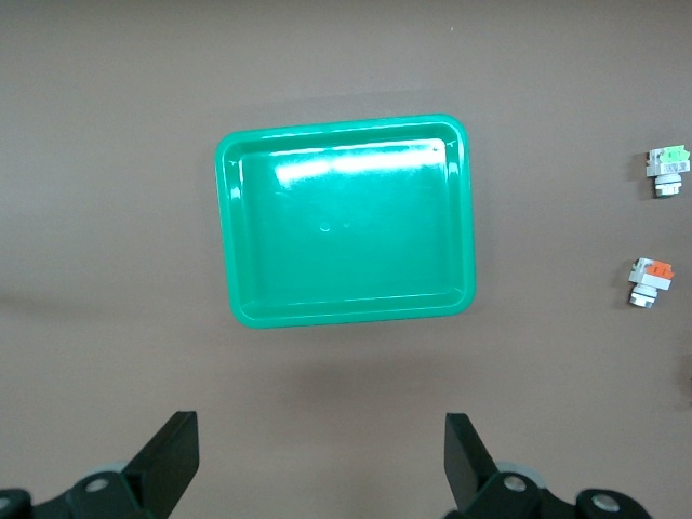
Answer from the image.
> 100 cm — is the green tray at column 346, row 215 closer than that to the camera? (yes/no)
Yes.
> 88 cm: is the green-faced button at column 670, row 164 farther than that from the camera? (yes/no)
No.
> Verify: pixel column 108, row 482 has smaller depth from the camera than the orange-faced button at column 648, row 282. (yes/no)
Yes.
